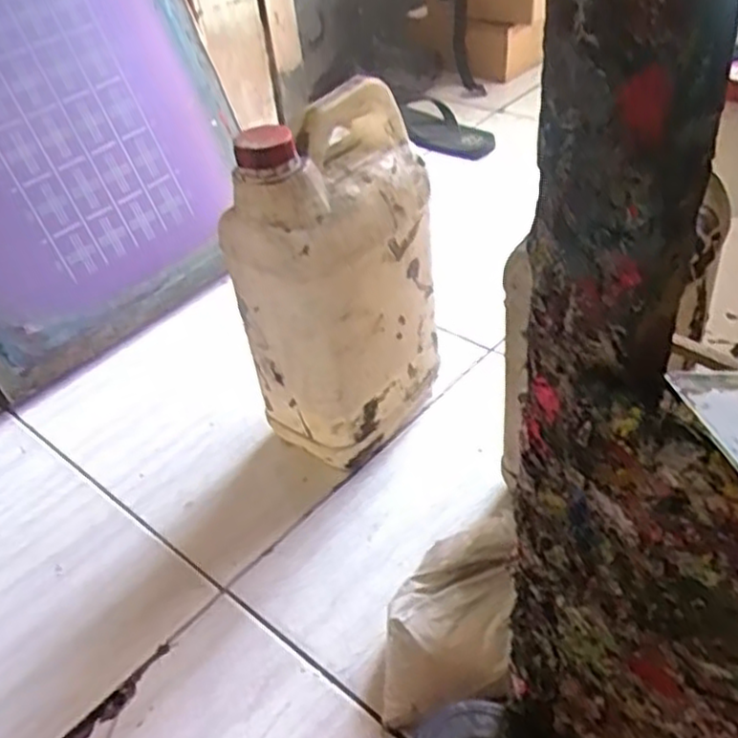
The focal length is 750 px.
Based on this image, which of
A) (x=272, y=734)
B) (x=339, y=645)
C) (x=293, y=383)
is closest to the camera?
(x=272, y=734)

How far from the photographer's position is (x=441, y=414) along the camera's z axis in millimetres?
802

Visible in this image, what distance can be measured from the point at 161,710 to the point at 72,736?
67mm

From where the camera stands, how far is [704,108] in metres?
0.166

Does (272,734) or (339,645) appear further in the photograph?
(339,645)

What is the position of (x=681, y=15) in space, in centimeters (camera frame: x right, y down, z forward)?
(6.1, -6.9, 14.6)

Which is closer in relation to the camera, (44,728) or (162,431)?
(44,728)

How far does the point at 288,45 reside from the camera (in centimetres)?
138.5

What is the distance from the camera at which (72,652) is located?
639 millimetres

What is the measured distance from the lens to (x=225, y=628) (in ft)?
2.060

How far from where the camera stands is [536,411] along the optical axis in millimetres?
250

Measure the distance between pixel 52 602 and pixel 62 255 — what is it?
42.9 centimetres

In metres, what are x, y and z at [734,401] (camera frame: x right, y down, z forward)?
(0.101, 0.009, 0.208)

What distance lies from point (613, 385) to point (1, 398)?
844 mm

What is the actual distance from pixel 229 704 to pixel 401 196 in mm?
430

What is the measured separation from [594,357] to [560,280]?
0.98 inches

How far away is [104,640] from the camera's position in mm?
639

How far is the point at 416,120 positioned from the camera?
55.39 inches

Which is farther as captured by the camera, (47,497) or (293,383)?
(47,497)

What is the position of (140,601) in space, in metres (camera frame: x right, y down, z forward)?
(-0.202, 0.206, 0.664)

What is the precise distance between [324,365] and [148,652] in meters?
0.278

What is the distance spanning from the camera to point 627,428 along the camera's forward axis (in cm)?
21.1

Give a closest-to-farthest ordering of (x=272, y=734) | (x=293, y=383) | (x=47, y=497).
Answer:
(x=272, y=734)
(x=293, y=383)
(x=47, y=497)
